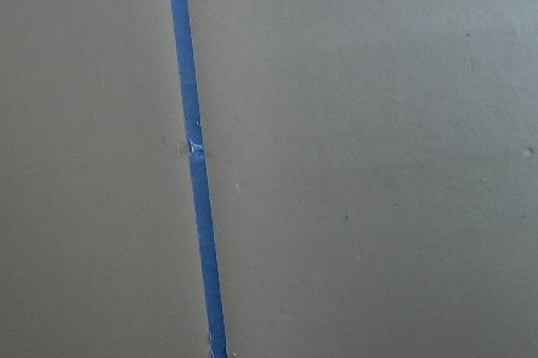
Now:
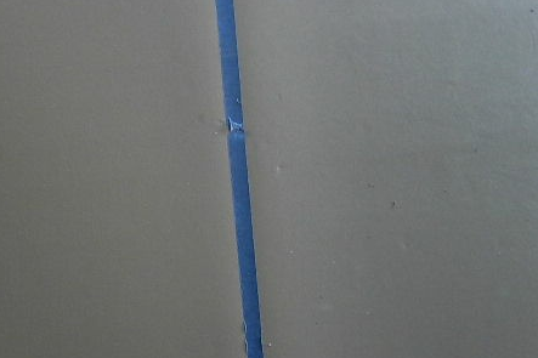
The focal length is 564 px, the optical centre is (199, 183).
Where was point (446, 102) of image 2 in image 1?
[392, 121]
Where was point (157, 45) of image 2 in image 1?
[120, 73]
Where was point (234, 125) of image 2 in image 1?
[195, 146]
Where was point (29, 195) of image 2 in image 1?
[2, 217]
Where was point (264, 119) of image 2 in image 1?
[222, 140]
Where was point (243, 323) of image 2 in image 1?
[208, 334]
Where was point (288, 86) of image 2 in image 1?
[244, 109]
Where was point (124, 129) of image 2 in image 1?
[91, 152]
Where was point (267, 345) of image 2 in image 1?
[232, 355]
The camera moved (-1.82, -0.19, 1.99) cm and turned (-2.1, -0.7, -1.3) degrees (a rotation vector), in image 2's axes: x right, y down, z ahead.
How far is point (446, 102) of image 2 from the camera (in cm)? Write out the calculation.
In image 1: (392, 121)
Lens distortion: small
Corrected for the turn = (392, 121) rotated by (2.1, 0.7, 1.3) degrees = (402, 104)
Disparity in x = 402 − 446 = -44 px
Pixels from centre = 402 − 199 = 203 px
Depth = (focal length × move right − pixels from centre × move ahead) / disparity = (564 × (-1.82) − 203 × 1.99) / (-44) = (-1026.48 − 403.97) / (-44) = -1430.45 / (-44) = 32.5 cm
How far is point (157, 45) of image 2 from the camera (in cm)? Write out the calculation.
In image 1: (120, 73)
Lens distortion: small
Corrected for the turn = (120, 73) rotated by (2.1, 0.7, 1.3) degrees = (129, 50)
Disparity in x = 129 − 157 = -28 px
Pixels from centre = 129 − 199 = -70 px
Depth = (focal length × move right − pixels from centre × move ahead) / disparity = (564 × (-1.82) − (-70) × 1.99) / (-28) = (-1026.48 − (-139.3)) / (-28) = -887.18 / (-28) = 31.7 cm
